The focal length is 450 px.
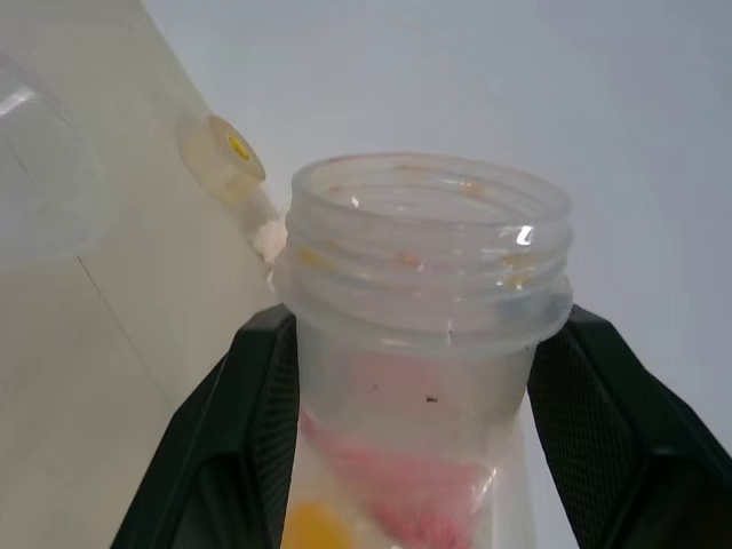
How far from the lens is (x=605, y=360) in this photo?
0.222 ft

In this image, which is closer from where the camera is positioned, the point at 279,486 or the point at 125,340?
the point at 279,486

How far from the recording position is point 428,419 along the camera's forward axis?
82 mm

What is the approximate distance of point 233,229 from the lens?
0.512 meters

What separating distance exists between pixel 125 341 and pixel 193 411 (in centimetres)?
25.7

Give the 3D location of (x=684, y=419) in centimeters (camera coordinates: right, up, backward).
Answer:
(4.4, -2.0, -6.0)

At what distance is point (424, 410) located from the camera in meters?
0.080

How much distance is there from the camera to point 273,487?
0.220 feet

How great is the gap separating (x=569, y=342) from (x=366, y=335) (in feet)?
0.109

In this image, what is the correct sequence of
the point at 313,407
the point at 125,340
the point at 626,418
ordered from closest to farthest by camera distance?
the point at 626,418, the point at 313,407, the point at 125,340

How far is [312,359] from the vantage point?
0.080 metres

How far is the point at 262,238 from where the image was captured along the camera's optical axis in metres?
0.547

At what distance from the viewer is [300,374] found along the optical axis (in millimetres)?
84

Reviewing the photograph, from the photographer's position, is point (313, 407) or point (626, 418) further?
point (313, 407)

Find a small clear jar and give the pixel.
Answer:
[423,263]

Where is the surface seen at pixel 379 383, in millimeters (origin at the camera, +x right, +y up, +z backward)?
(3, -19, -76)

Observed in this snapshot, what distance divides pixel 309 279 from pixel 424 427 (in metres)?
0.035

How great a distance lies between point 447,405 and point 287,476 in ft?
0.098
